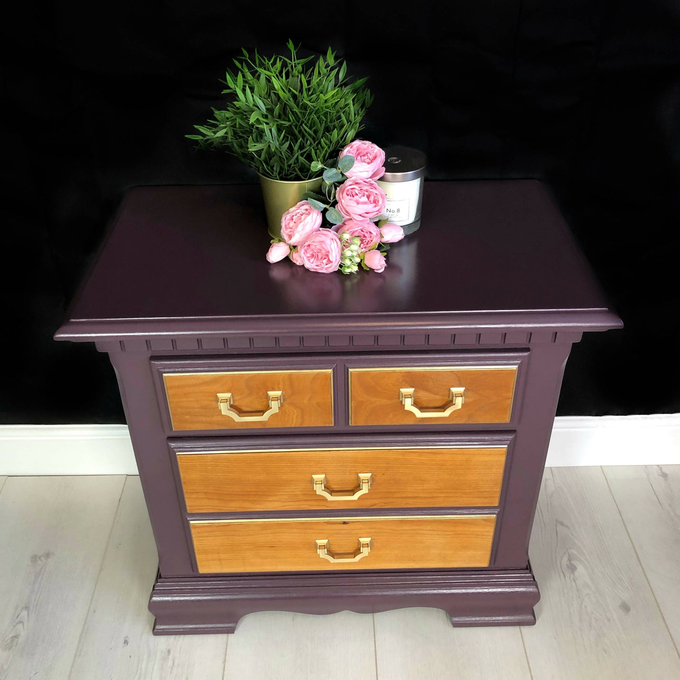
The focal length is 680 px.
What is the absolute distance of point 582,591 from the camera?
5.09 feet

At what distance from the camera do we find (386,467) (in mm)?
1248

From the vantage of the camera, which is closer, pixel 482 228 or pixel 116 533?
pixel 482 228

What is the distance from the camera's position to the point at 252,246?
1206 mm

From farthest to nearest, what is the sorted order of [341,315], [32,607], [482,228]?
[32,607] → [482,228] → [341,315]

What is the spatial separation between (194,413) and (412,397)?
37cm

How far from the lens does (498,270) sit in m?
1.14

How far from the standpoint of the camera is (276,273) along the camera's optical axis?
1.14m

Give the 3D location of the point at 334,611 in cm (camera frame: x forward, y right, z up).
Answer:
(147, -1, -58)

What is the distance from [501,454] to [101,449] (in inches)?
43.0

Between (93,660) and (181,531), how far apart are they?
37 cm

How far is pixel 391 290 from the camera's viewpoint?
3.59 ft

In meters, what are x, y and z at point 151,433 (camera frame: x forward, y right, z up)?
(1.20, -0.33, -0.16)

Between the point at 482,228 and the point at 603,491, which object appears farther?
the point at 603,491

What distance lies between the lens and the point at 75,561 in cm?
164

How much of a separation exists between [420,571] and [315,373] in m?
0.56

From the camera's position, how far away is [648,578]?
1.58m

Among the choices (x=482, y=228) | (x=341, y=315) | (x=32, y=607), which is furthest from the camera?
(x=32, y=607)

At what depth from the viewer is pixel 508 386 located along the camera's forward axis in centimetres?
115

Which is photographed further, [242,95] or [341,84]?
[341,84]

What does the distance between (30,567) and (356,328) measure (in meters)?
1.10

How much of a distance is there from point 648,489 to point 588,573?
343 millimetres

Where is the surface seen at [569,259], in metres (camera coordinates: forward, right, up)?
(1.17, 0.39, 0.14)
